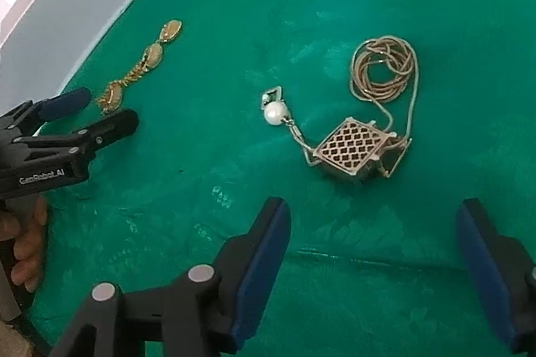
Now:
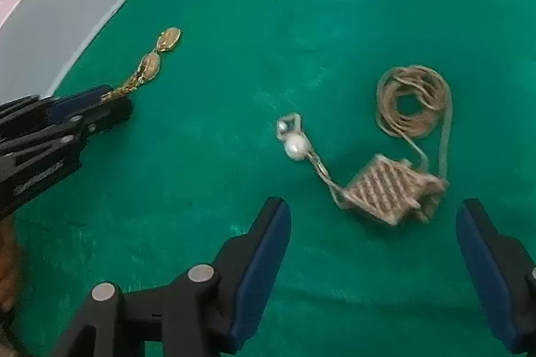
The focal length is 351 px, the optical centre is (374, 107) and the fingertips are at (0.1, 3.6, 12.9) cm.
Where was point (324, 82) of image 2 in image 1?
[307, 58]
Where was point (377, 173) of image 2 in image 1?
[345, 133]
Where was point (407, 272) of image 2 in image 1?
[373, 227]
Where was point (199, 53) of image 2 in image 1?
[198, 41]
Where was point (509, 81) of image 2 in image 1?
[478, 47]
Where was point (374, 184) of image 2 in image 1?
[341, 143]
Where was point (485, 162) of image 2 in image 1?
[450, 122]
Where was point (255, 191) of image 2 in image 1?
[240, 158]
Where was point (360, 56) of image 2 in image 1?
[339, 32]
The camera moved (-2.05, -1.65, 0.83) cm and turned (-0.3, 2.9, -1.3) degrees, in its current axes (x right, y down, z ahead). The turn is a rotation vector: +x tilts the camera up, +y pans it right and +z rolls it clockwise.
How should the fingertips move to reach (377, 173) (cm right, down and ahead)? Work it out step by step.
In image 1: (345, 133)
Lens distortion: small
Without the rotation = (345, 133) rotated by (0.3, -2.9, 1.3) degrees = (326, 130)
Shift in x = 326 - 377 = -51 px
Pixels from centre = 326 - 374 = -48 px
Depth = (focal length · move right - pixels from centre · move ahead) / shift = (351 · (-2.05) - (-48) · 0.83) / (-51) = (-719.55 - (-39.84)) / (-51) = -679.71 / (-51) = 13.3 cm
Right of the camera = (x - centre x) · depth / focal length = (377 - 374) · 13.3 / 351 = 0.1 cm
Down from the camera = (y - centre y) · depth / focal length = (173 - 107) · 13.3 / 351 = 2.5 cm
Offset = (right, down, depth) - fingertips = (0.1, 2.5, 13.3) - (0.1, 3.6, 12.9) = (0.0, -1.1, 0.4) cm
Between the fingers? maybe
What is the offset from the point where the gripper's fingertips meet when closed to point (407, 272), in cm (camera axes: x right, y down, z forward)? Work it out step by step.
In image 1: (373, 227)
Lens distortion: large, but it has little effect on this depth
Without the rotation = (373, 227) rotated by (0.3, -2.9, 1.3) degrees = (353, 225)
Shift in x = 353 - 407 = -54 px
Pixels from centre = 353 - 374 = -21 px
Depth = (focal length · move right - pixels from centre · move ahead) / shift = (351 · (-2.05) - (-21) · 0.83) / (-54) = (-719.55 - (-17.43)) / (-54) = -702.12 / (-54) = 13.0 cm
Right of the camera ≈ 1.3 cm
Down from the camera ≈ 6.7 cm
Offset = (right, down, depth) - fingertips = (1.3, 6.7, 13.0) - (0.1, 3.6, 12.9) = (1.2, 3.1, 0.1) cm
Between the fingers? no
